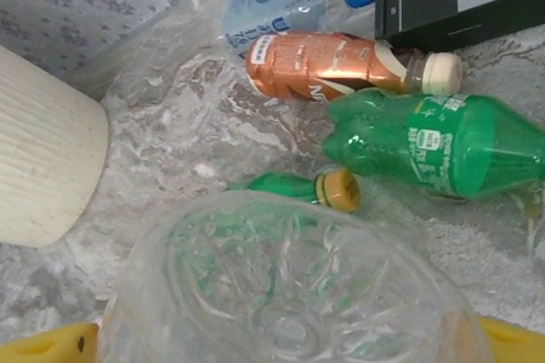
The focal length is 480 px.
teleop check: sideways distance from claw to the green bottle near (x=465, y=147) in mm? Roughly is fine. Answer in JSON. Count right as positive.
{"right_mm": 110}

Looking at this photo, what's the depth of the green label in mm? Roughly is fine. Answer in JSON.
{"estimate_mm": 269}

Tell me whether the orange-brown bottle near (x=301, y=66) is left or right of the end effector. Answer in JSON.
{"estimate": "right"}

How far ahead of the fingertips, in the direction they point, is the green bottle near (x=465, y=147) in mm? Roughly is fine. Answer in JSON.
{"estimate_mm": 167}

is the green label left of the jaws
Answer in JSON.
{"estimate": false}

